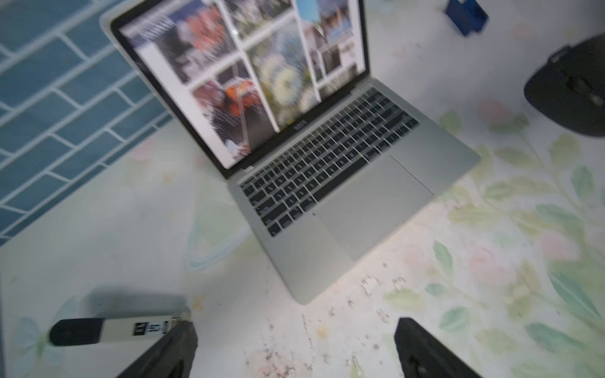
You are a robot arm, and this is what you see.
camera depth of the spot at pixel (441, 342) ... 23.1 centimeters
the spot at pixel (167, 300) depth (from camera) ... 29.5 centimeters
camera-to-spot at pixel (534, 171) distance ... 27.3 centimeters
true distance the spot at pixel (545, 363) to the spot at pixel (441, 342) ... 9.5 centimeters
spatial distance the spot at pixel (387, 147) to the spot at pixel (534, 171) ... 18.2 centimeters
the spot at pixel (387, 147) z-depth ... 30.9 centimeters
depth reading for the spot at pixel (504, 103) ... 31.0 centimeters
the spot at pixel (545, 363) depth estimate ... 21.2 centimeters
